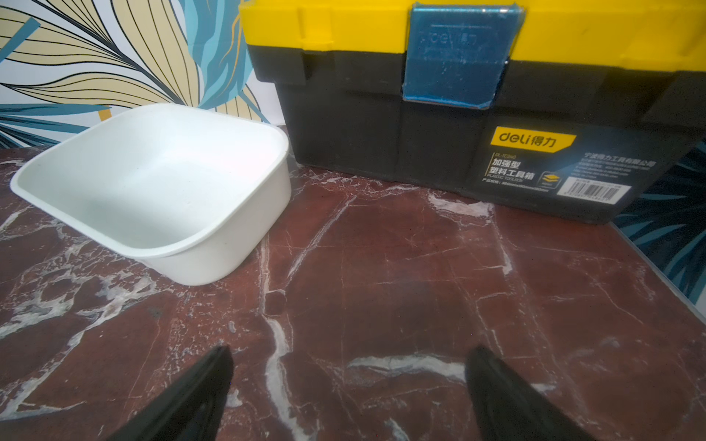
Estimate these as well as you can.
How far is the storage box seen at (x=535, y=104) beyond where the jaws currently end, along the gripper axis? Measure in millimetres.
124 millimetres.
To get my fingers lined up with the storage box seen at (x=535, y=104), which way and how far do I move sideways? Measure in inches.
5.1 inches to the right.
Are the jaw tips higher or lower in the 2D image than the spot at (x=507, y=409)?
Higher.
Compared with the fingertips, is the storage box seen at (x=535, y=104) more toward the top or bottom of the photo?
Top.
